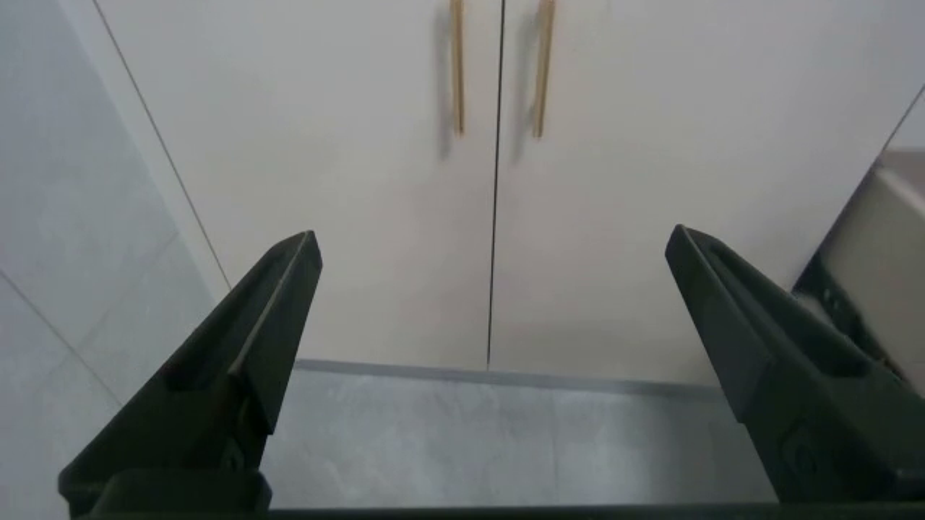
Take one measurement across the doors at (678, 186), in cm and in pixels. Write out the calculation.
True size ≈ 36.4 cm
Edge pixels: (500, 178), (849, 195)
Apparent size = √((849 − 500)² + (195 − 178)²) = 349 px
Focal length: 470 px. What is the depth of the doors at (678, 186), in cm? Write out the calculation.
Depth = focal length × true size ÷ apparent size = 470 × 36.4 ÷ 349 = 49.0 cm
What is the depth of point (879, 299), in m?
0.461
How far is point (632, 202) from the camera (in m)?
0.509
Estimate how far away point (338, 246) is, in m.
0.587
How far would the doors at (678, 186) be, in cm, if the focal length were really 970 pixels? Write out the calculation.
Depth = focal length × true size ÷ apparent size = 970 × 36.4 ÷ 349 = 101.2 cm
